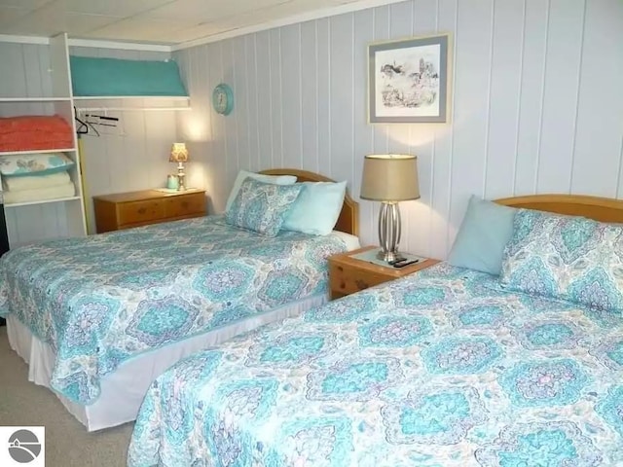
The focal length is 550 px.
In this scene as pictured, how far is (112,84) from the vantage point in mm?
4375

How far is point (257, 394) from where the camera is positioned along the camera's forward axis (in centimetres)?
153

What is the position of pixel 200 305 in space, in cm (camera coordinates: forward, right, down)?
(270, -54, 35)

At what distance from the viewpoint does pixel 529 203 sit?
267 centimetres

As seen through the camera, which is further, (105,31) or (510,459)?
(105,31)

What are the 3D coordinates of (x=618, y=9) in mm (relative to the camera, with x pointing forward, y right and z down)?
(2295, 1274, -930)

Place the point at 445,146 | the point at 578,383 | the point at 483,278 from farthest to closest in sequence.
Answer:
the point at 445,146
the point at 483,278
the point at 578,383

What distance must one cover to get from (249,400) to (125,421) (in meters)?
1.35

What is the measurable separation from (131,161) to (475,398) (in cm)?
398

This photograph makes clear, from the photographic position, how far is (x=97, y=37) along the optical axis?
4.22m

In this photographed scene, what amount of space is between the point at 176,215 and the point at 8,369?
1874 millimetres

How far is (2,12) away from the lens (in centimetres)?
326

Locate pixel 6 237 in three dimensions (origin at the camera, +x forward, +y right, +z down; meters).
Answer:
(3.78, -2.08, 0.03)

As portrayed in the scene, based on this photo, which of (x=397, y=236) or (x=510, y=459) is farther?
(x=397, y=236)

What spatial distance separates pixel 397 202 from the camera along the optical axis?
3.09 metres

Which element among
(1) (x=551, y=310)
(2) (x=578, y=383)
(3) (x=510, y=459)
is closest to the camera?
(3) (x=510, y=459)

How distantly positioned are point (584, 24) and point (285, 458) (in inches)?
86.5

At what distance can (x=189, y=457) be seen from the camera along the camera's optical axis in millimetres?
1674

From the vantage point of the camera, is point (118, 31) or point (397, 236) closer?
point (397, 236)

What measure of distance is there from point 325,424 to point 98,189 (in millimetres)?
3827

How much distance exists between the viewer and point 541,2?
8.27ft

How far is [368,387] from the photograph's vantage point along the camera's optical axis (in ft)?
5.11

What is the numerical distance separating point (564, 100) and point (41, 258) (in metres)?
2.75
